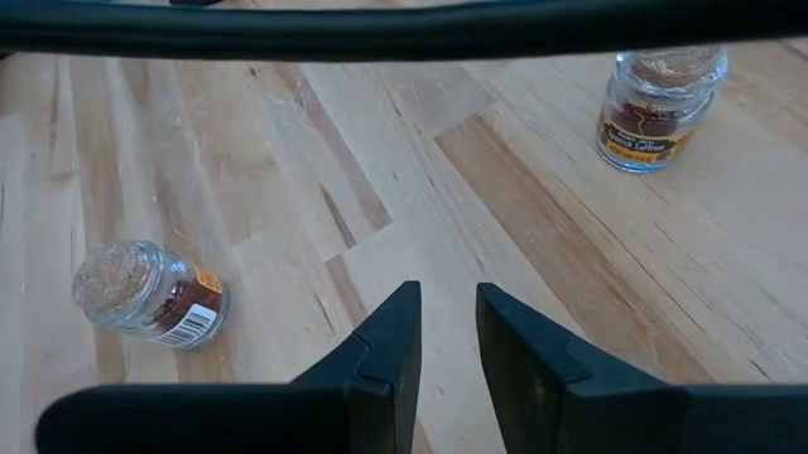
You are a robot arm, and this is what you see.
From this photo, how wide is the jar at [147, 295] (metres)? 0.040 meters
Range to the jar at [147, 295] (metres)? 0.171 meters
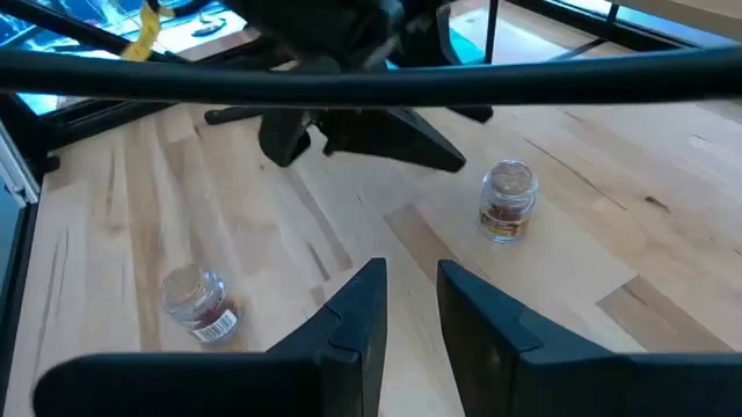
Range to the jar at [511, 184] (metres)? 0.276 meters
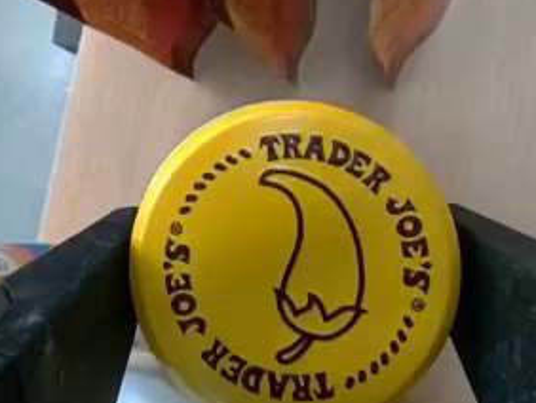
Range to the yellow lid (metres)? 0.084 meters
